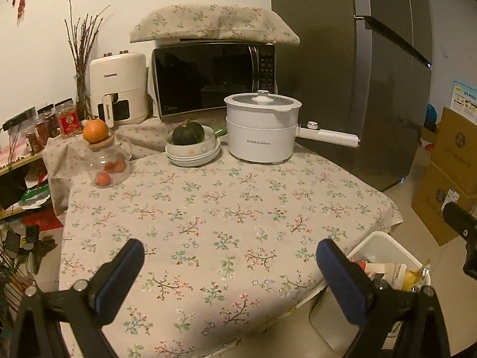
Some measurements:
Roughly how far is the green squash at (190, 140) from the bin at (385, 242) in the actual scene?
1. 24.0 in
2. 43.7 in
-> 1
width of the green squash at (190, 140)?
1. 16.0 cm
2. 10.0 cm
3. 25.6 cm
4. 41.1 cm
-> 2
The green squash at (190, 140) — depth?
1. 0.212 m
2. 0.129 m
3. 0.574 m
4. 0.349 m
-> 3
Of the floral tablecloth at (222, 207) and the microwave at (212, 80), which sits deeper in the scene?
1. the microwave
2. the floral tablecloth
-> 1
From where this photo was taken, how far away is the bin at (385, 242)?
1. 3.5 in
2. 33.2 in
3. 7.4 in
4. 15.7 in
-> 4
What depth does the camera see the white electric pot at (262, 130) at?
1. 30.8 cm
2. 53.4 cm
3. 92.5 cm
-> 2
